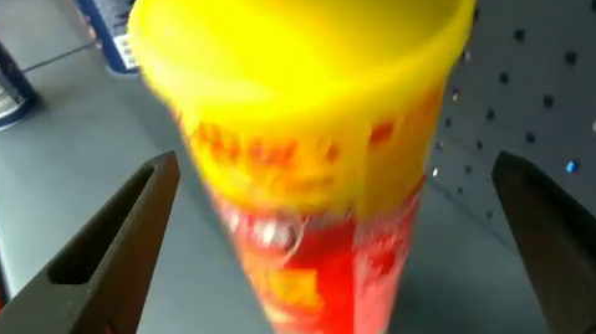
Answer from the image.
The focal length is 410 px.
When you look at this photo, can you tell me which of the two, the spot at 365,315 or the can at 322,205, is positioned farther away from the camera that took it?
The spot at 365,315.

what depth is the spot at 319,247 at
10.7 cm.

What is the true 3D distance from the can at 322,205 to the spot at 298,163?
1.6 cm.

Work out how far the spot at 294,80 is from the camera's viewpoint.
6.8 cm.

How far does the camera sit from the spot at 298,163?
8.0 cm.

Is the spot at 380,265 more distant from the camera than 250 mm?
No.

